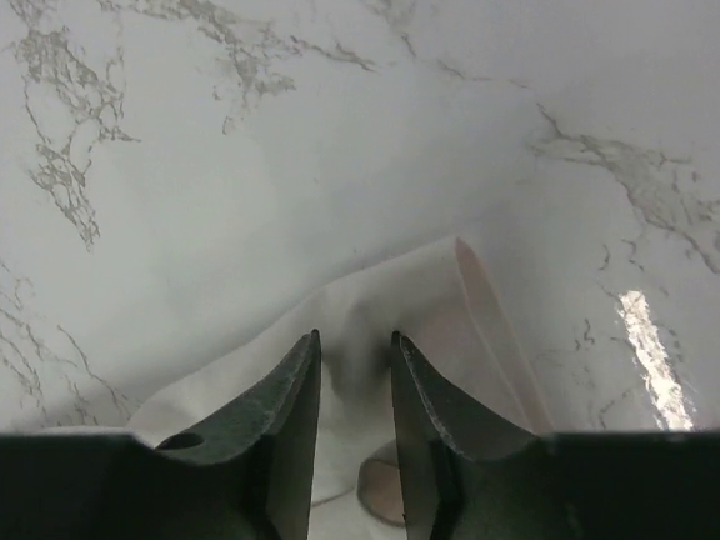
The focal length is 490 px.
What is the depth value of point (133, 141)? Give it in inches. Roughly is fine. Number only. 8
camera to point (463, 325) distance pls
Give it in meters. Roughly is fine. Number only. 0.15
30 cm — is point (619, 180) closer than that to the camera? yes
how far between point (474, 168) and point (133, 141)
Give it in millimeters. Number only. 136
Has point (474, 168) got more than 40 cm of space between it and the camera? no
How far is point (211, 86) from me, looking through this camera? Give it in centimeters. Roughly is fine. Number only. 18
